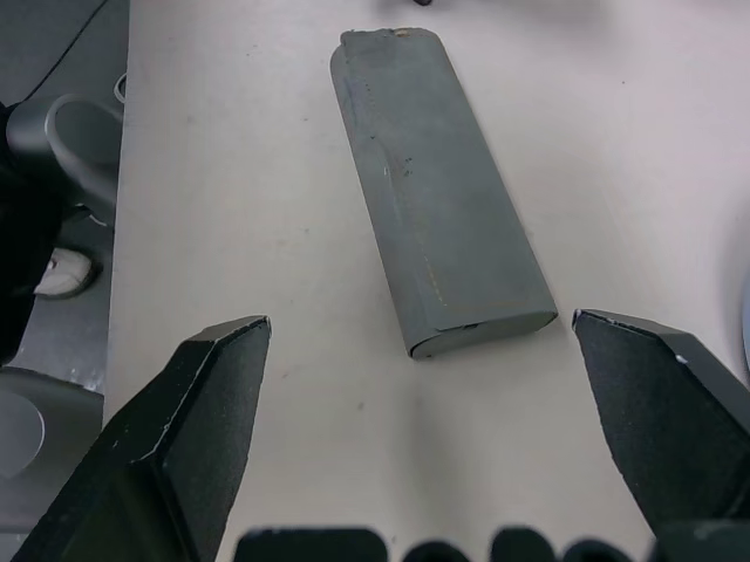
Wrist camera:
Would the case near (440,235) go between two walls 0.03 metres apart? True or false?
False.
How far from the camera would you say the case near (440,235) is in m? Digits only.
0.171
